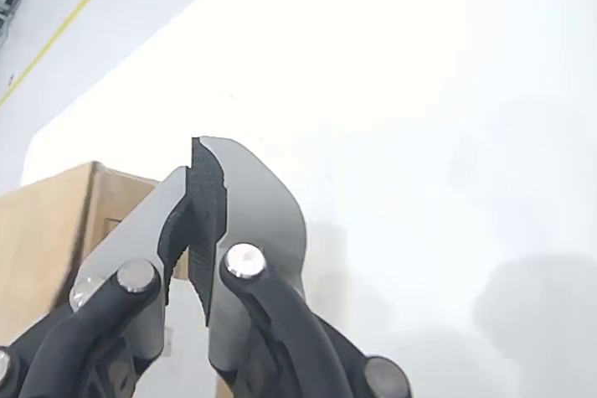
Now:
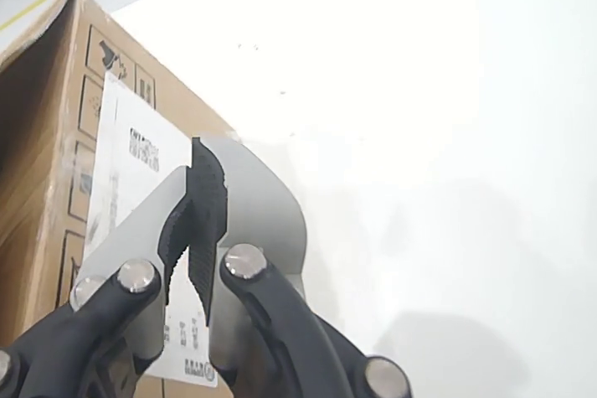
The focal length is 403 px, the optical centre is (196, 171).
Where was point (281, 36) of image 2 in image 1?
[250, 80]
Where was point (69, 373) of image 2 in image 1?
on the gripper
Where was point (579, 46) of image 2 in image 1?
[496, 59]
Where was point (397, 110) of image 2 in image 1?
[353, 142]
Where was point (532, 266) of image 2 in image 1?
[477, 276]
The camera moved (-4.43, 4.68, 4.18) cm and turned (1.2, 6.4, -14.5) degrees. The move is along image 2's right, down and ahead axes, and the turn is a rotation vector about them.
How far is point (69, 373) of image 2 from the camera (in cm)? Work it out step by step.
In image 1: it moves with the camera, so can't triangulate
Estimated depth ≈ 6.5 cm
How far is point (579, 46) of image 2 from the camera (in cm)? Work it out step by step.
In image 1: (496, 59)
Lens distortion: too large to triangulate
Estimated depth ≈ 18.8 cm
